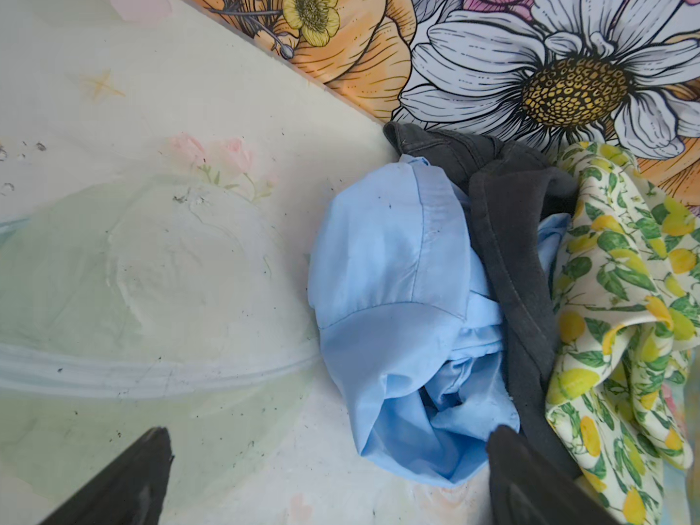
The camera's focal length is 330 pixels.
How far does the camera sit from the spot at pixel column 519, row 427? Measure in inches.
8.7 inches.
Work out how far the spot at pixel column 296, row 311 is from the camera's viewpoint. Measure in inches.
9.7 inches.
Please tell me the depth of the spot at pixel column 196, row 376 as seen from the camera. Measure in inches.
7.7 inches.
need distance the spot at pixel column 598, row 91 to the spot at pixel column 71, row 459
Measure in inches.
20.6 inches.
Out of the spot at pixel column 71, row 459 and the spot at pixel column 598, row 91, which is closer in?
The spot at pixel column 71, row 459.
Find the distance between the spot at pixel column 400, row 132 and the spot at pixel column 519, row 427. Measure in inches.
10.9 inches.
